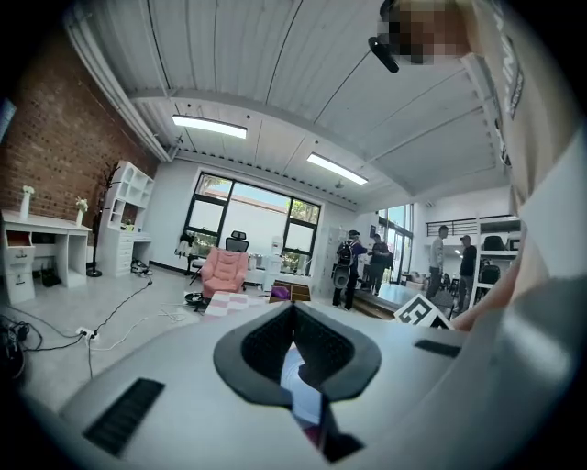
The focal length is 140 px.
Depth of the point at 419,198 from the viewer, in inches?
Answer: 95.2 inches.
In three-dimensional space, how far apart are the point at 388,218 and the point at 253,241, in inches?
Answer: 181.7 inches.
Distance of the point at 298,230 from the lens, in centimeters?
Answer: 402.3 centimeters.
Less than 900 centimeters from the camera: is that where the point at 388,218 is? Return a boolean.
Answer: True
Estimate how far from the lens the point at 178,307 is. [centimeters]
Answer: 145.5 centimeters.
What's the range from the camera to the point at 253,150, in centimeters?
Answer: 255.4 centimeters.
